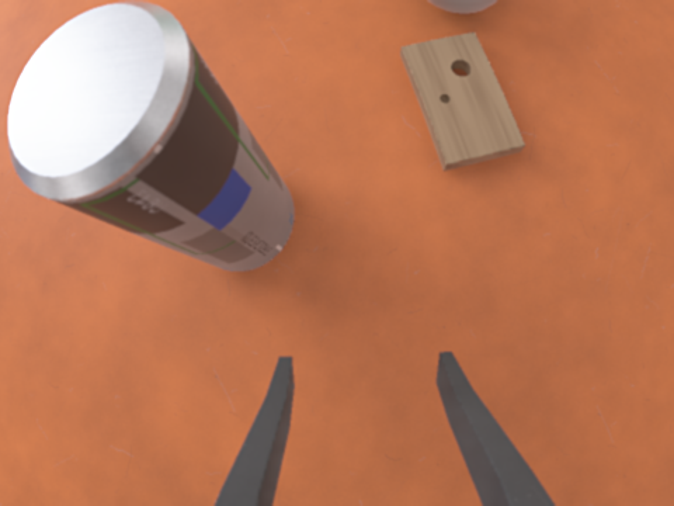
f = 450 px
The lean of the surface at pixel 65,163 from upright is 90°.
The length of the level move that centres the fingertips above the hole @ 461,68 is 15.1 cm.
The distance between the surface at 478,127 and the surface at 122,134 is 17.0 cm.
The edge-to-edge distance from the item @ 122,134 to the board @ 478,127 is 7.4 cm.
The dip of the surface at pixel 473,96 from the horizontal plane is 0°.
